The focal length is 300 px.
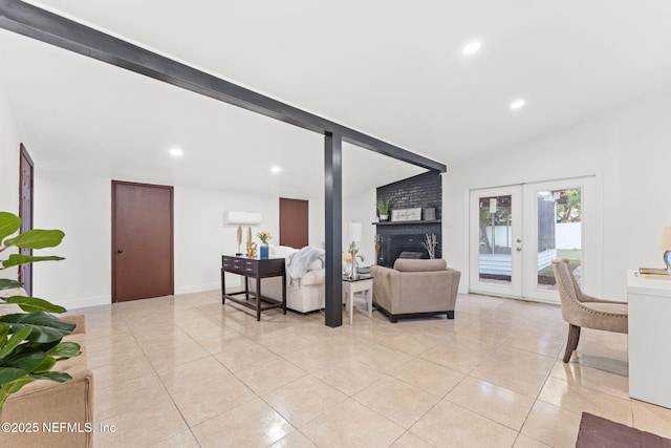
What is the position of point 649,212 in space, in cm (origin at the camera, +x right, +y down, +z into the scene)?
(410, -15, 392)

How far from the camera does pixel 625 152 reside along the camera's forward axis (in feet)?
13.5

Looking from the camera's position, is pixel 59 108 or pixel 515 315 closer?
pixel 59 108

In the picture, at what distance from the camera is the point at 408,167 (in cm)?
591

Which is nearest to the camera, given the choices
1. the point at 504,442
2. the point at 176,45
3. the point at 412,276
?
the point at 504,442

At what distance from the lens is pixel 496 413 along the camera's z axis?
75.4 inches

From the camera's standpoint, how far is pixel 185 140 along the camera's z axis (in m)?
3.73

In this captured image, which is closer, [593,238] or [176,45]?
[176,45]

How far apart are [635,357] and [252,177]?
5.29 meters

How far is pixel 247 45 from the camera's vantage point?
88.4 inches

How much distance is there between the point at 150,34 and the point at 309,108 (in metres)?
1.55

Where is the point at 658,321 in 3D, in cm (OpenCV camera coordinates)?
(219, 66, 203)

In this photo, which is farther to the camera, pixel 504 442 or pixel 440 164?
pixel 440 164

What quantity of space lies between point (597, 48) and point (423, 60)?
1.68 metres

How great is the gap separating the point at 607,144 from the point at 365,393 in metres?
4.82

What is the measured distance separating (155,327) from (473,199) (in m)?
5.43

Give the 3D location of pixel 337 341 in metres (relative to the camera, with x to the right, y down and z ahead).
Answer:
(0.02, 1.23, 3.15)

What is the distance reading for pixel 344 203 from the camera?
8.27 m

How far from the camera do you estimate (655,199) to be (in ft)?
12.7

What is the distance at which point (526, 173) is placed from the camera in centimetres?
496

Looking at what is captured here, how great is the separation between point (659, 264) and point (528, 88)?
290cm

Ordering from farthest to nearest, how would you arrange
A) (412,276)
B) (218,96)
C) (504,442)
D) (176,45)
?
1. (412,276)
2. (218,96)
3. (176,45)
4. (504,442)

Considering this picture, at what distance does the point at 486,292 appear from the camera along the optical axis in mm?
5453
